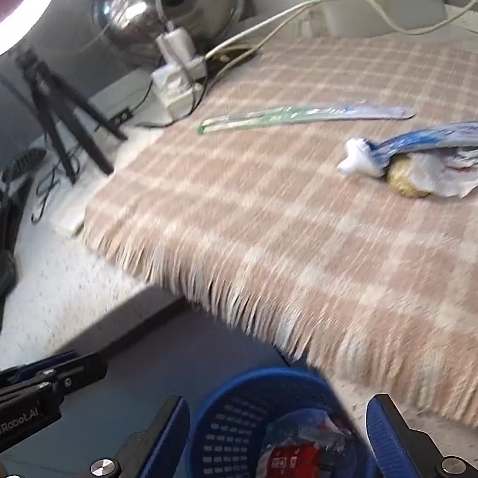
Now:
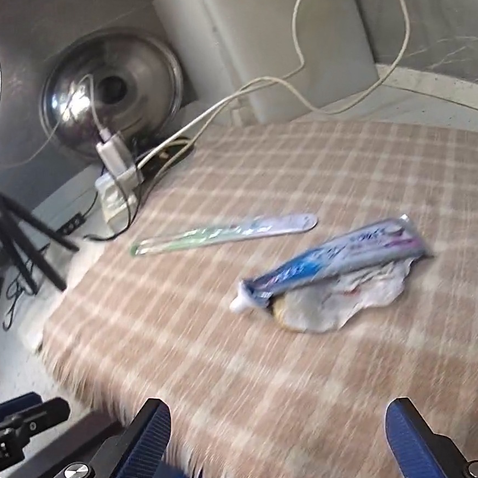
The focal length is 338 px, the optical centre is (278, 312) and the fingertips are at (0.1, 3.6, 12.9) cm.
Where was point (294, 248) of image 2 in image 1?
[395, 130]
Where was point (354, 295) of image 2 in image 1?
[470, 172]
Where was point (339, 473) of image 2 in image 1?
out of view
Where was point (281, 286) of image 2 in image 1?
[404, 147]
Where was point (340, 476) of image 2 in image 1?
out of view
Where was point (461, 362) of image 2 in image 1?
out of view
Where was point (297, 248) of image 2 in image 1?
[398, 130]
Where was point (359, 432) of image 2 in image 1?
out of view
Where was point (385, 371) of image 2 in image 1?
out of view
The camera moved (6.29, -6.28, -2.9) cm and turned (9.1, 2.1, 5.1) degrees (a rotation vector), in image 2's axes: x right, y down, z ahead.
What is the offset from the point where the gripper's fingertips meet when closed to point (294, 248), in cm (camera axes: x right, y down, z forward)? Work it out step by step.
Match in image 1: (395, 130)
Lens distortion: too large to triangulate
Depth by eye ≈ 29.7 cm
Right of the camera = (x - centre x) · depth / focal length = (294 - 278) · 29.7 / 338 = 1.4 cm
Down from the camera = (y - centre y) · depth / focal length = (248 - 312) · 29.7 / 338 = -5.6 cm
Offset = (right, down, depth) - fingertips = (1.4, -5.6, 29.7) - (0.1, 3.6, 12.9) = (1.3, -9.2, 16.8) cm
Between the fingers? no
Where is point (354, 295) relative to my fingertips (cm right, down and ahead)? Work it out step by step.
Match in image 1: (470, 172)
Lens distortion: too large to triangulate
Depth by eye ≈ 22.8 cm
Right of the camera = (x - centre x) · depth / focal length = (354 - 278) · 22.8 / 338 = 5.1 cm
Down from the camera = (y - centre y) · depth / focal length = (295 - 312) · 22.8 / 338 = -1.1 cm
Offset = (right, down, depth) - fingertips = (5.1, -1.1, 22.8) - (0.1, 3.6, 12.9) = (5.0, -4.7, 9.9) cm
Between the fingers? no
